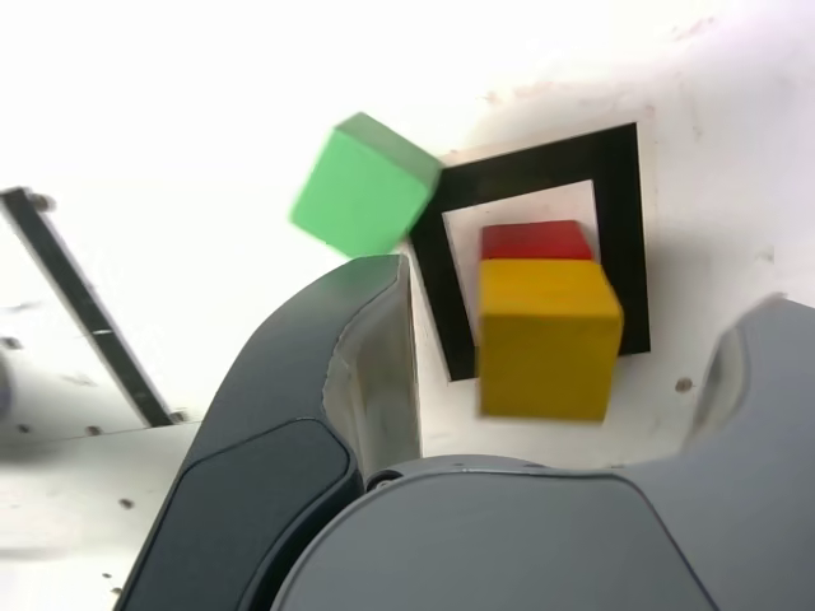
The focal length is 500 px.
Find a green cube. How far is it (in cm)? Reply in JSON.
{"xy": [369, 187], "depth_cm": 17.2}
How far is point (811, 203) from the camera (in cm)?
19.3
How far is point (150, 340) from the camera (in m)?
0.269
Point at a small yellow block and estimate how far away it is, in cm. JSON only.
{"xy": [550, 311], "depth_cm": 14.5}
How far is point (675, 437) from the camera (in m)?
0.255
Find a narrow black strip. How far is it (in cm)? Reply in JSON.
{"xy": [43, 245], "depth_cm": 24.8}
